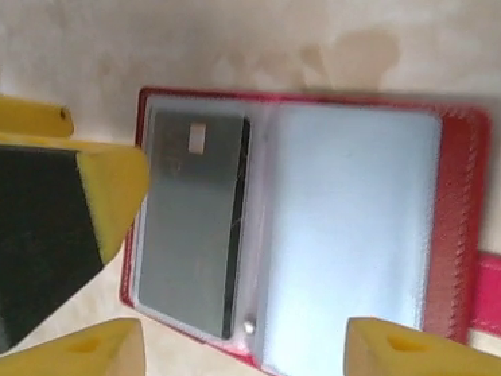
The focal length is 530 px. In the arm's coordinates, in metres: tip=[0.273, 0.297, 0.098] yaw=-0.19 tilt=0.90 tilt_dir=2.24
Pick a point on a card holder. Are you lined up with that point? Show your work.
Card holder: pixel (299, 214)
Where the gripper would land, going straight down: (437, 281)
Error right in the picture ~ -0.049 m
Error up in the picture ~ 0.017 m
Picture right, in the arm's axes = (cos(yaw), sin(yaw)) = (cos(-0.19), sin(-0.19)) = (0.982, -0.189)
Picture up, in the arm's axes = (-sin(yaw), cos(yaw)) = (0.189, 0.982)
Move = error right * picture right + error up * picture up = -0.049 * (0.982, -0.189) + 0.017 * (0.189, 0.982) = (-0.045, 0.026) m
Target = tip + move = (0.273, 0.297) + (-0.045, 0.026) = (0.228, 0.323) m
Length of the move = sqrt((-0.045)**2 + 0.026**2) = 0.052 m
Lined up (within 0.02 m)? 0.052 >= 0.02, so no
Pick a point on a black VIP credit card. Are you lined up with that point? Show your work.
Black VIP credit card: pixel (197, 151)
Where the gripper would land, going straight down: (437, 281)
Error right in the picture ~ -0.096 m
Error up in the picture ~ 0.042 m
Picture right, in the arm's axes = (cos(yaw), sin(yaw)) = (cos(-0.19), sin(-0.19)) = (0.982, -0.189)
Picture up, in the arm's axes = (-sin(yaw), cos(yaw)) = (0.189, 0.982)
Move = error right * picture right + error up * picture up = -0.096 * (0.982, -0.189) + 0.042 * (0.189, 0.982) = (-0.086, 0.059) m
Target = tip + move = (0.273, 0.297) + (-0.086, 0.059) = (0.187, 0.356) m
Length of the move = sqrt((-0.086)**2 + 0.059**2) = 0.104 m
Lined up (within 0.02 m)? 0.104 >= 0.02, so no
